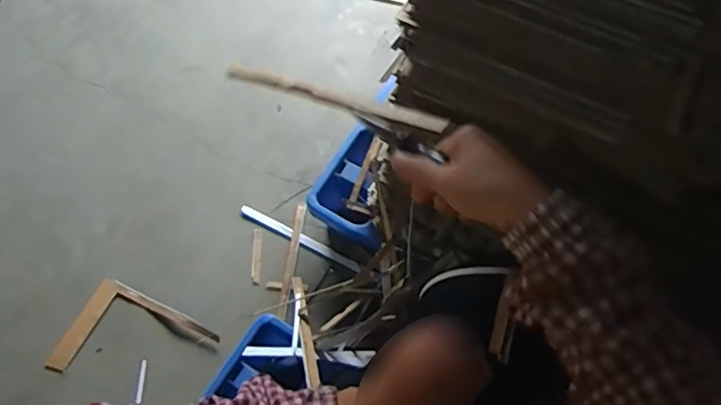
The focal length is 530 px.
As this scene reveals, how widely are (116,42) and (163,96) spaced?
8.64 inches

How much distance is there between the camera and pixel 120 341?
100.0 cm

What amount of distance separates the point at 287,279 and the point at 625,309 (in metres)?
0.80

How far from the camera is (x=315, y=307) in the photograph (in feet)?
3.07

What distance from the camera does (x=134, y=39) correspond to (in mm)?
1299

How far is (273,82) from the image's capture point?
508 mm

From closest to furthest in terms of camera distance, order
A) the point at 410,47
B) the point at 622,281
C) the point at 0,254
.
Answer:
the point at 622,281 → the point at 410,47 → the point at 0,254

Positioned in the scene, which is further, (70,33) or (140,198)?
(70,33)

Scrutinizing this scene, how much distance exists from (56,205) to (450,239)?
2.688 ft

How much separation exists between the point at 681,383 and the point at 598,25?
1.057 feet

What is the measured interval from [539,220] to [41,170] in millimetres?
1133

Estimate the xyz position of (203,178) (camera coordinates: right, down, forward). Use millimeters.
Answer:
(-341, -52, 1140)

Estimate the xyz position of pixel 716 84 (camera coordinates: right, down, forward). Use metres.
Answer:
(0.302, -0.101, 0.447)

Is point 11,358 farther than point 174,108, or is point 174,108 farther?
point 174,108

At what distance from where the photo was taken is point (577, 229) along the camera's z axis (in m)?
0.32

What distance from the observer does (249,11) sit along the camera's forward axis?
4.448 feet

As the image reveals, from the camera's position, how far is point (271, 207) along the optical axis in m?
1.12

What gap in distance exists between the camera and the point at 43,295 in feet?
3.38

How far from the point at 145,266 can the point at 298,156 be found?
392mm

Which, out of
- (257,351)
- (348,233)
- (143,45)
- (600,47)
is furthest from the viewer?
(143,45)

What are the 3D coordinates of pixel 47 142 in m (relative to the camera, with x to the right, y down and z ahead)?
(-0.691, -0.133, 1.159)

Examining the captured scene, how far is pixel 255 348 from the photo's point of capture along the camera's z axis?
834 millimetres

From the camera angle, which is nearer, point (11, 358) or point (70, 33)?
point (11, 358)
